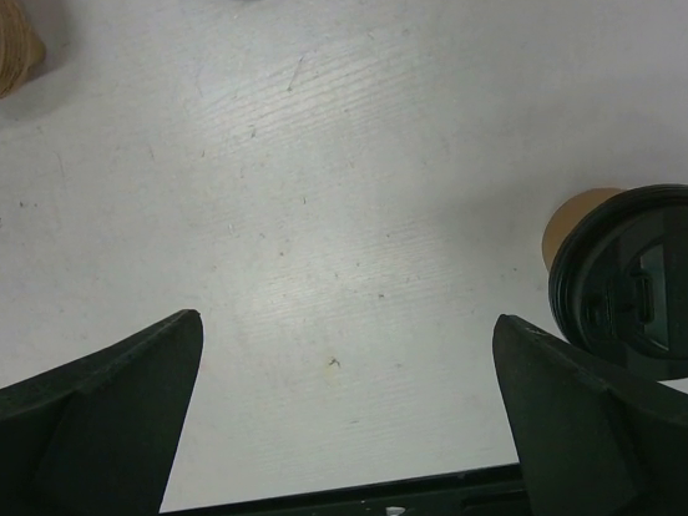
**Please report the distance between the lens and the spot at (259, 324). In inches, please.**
13.7 in.

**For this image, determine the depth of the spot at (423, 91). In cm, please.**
28.8 cm.

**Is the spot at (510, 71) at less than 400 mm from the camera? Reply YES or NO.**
YES.

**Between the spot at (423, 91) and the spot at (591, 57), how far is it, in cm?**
9.4 cm.

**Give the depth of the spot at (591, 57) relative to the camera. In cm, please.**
26.9 cm.

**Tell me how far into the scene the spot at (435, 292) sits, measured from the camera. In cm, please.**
32.2 cm.

